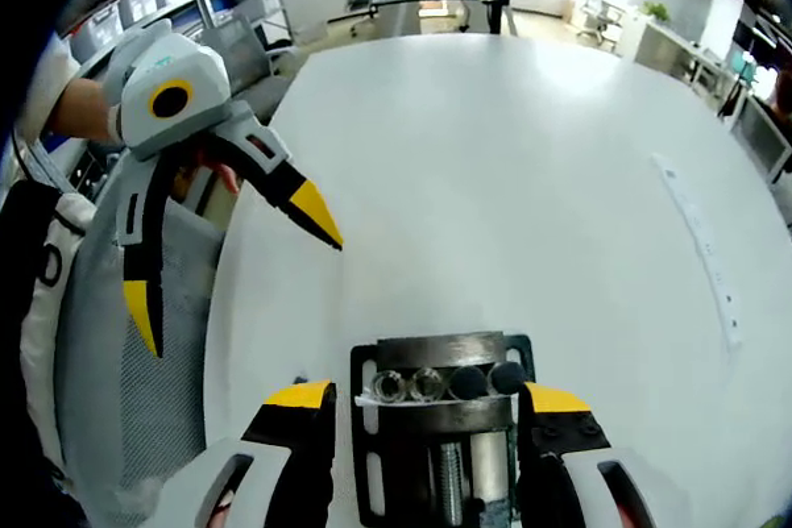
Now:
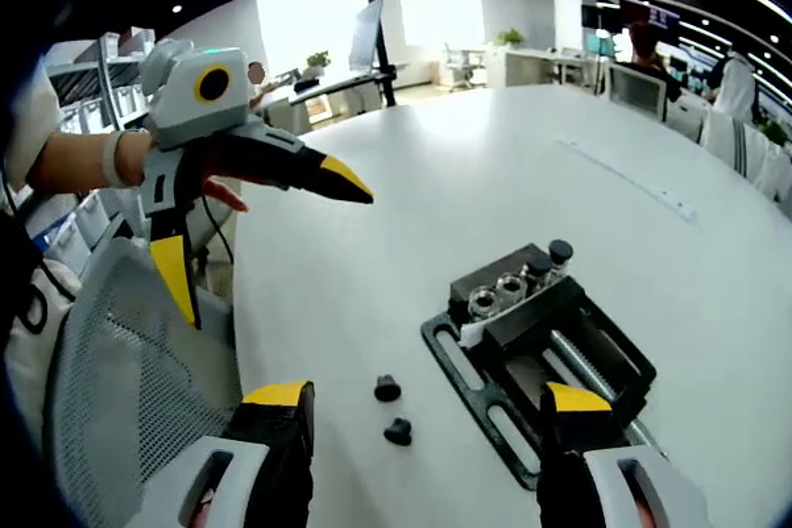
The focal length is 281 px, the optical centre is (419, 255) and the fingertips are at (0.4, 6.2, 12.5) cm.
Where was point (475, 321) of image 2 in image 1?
[372, 398]
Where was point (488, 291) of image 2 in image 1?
[400, 376]
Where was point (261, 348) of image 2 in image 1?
[236, 297]
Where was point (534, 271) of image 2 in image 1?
[455, 391]
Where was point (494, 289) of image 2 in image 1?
[409, 377]
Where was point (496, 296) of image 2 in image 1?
[405, 386]
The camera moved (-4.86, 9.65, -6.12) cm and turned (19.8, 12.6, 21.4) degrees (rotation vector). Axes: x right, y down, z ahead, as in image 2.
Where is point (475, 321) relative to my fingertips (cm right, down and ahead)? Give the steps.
Same point in image 1: (372, 398)
Lens distortion: large, but it has little effect on this depth
With the camera's turn undone = (372, 398) rotated by (-19.8, -12.6, -21.4) degrees = (381, 590)
Parallax in y = 590 - 321 = 269 px
Pixels from centre = 590 - 255 = 335 px
Depth = (focal length × move down - pixels from centre × move ahead) / parallax = (281 × 9.65 - 335 × (-6.12)) / 269 = (2711.65 - (-2050.2)) / 269 = 4761.85 / 269 = 17.7 cm
Right of the camera ≈ 3.6 cm
Down from the camera ≈ 4.3 cm
Offset = (right, down, depth) - fingertips = (3.6, 4.3, 17.7) - (0.4, 6.2, 12.5) = (3.2, -1.9, 5.2) cm
Between the fingers? no
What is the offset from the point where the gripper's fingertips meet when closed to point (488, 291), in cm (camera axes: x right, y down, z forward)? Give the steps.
Same point in image 1: (400, 376)
Lens distortion: small
With the camera's turn undone = (400, 376) rotated by (-19.8, -12.6, -21.4) degrees = (405, 532)
Parallax in y = 532 - 291 = 241 px
Pixels from centre = 532 - 255 = 277 px
Depth = (focal length × move down - pixels from centre × move ahead) / parallax = (281 × 9.65 - 277 × (-6.12)) / 241 = (2711.65 - (-1695.24)) / 241 = 4406.89 / 241 = 18.3 cm
Right of the camera = (x - centre x) × depth / focal length = (488 - 419) × 18.3 / 281 = 4.5 cm
Down from the camera = (y - centre y) × depth / focal length = (291 - 255) × 18.3 / 281 = 2.3 cm
Offset = (right, down, depth) - fingertips = (4.5, 2.3, 18.3) - (0.4, 6.2, 12.5) = (4.1, -3.9, 5.8) cm
Between the fingers? no
